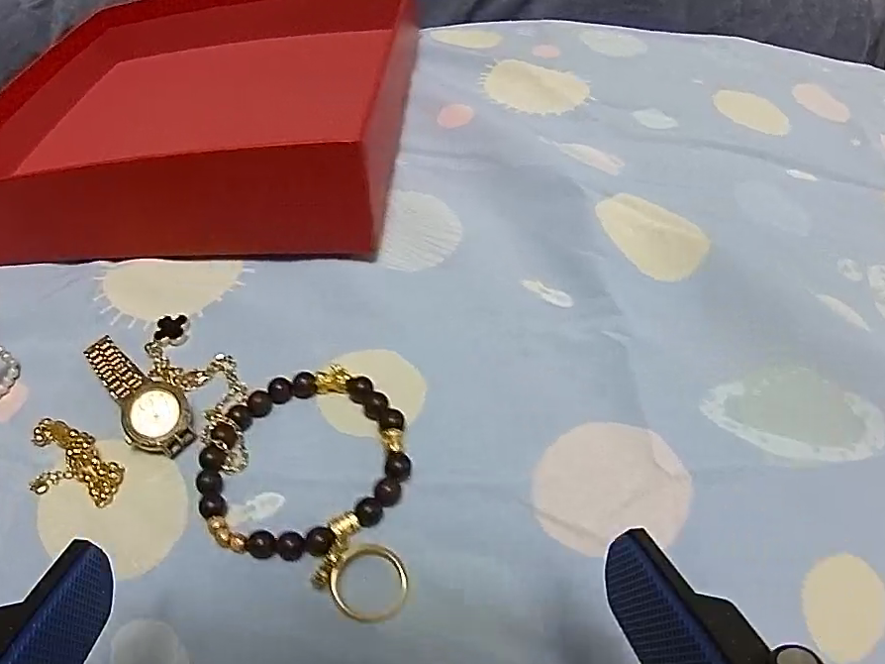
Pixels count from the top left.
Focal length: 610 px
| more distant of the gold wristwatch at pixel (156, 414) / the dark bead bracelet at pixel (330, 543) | The gold wristwatch |
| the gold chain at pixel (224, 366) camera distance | 20.5 centimetres |
